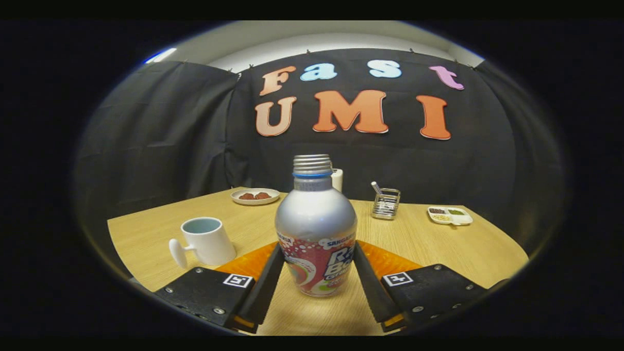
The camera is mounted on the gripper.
what is distance between the white container seen at (337, 180) and the divided snack tray seen at (449, 214)
Reply in plain English.
Answer:
The 3D distance between the white container seen at (337, 180) and the divided snack tray seen at (449, 214) comes to 46.9 centimeters.
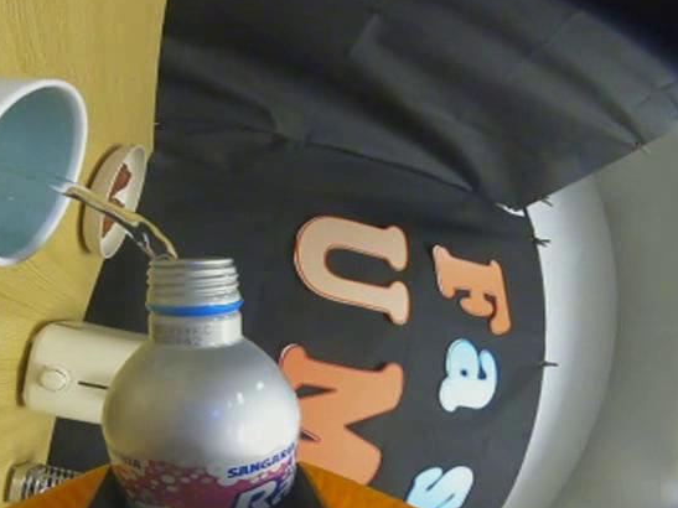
what is distance between point (396, 222) and the small silver ridged cap seen at (36, 480)
Reply in plain English.
Answer:
The 3D distance between point (396, 222) and the small silver ridged cap seen at (36, 480) comes to 96.3 centimeters.
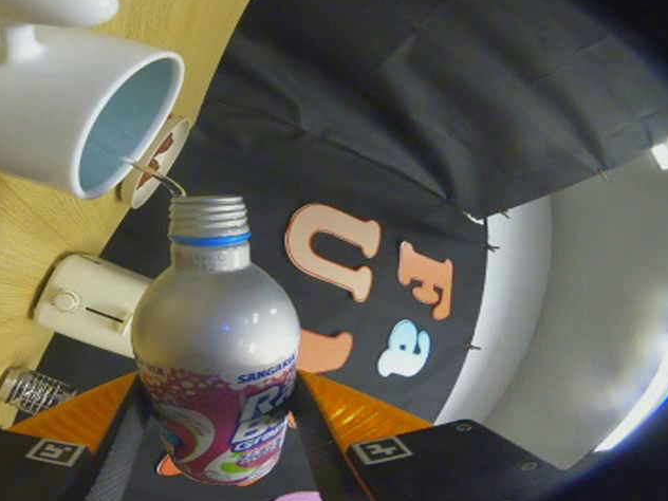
what is distance between the bottle seen at (217, 347) and point (416, 98)
Reply in plain English.
Answer:
The 3D distance between the bottle seen at (217, 347) and point (416, 98) comes to 90.3 centimeters.
